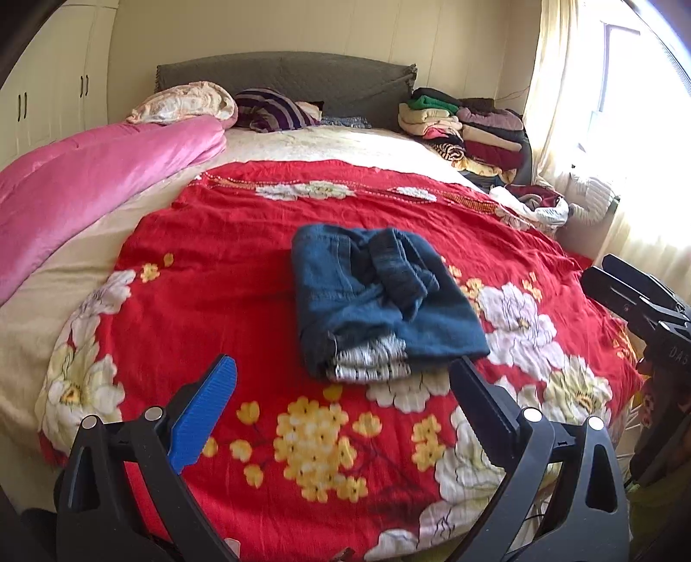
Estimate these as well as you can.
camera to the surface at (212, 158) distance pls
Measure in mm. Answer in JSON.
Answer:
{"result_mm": 761}
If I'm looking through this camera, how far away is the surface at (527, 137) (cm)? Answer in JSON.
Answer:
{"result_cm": 139.1}
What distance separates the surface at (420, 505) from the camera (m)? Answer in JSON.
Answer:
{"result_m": 0.145}
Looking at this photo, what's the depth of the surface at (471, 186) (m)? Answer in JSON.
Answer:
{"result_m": 0.832}
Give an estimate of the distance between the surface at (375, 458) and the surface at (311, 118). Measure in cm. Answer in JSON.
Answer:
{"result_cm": 172.8}
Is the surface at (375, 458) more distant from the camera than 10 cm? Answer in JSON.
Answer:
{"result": true}
